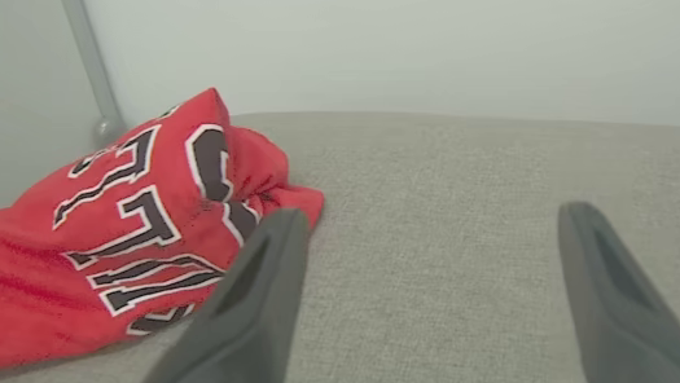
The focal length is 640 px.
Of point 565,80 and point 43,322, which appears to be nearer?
point 43,322

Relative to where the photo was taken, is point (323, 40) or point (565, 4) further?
point (323, 40)

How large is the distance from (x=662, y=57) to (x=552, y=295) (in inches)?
16.49

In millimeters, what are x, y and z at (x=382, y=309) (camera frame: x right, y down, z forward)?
(20, 56, 302)

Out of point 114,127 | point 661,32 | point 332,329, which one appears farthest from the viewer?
point 114,127

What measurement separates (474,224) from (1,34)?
0.610 m

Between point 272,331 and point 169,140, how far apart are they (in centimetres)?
24.5

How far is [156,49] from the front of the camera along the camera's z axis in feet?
2.727

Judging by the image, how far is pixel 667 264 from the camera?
29.4 cm

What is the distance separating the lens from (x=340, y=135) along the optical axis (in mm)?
496

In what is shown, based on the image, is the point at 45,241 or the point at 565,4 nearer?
the point at 45,241

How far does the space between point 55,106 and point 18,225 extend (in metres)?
0.527

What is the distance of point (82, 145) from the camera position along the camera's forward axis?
85.7cm

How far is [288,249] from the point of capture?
97 millimetres

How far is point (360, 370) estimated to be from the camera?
27.4cm

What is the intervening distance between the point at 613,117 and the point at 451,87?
18.1 centimetres

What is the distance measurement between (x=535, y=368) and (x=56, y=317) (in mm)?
217

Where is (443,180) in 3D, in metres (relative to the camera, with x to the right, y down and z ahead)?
(0.066, -0.007, 0.402)

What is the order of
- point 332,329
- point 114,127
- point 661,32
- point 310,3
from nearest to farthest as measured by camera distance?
1. point 332,329
2. point 661,32
3. point 310,3
4. point 114,127

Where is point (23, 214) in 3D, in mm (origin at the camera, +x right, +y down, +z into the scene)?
(-155, 11, 347)

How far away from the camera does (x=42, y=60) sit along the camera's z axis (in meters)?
0.791

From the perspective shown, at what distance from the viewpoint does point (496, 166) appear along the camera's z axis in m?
0.414

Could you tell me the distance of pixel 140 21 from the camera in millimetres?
818
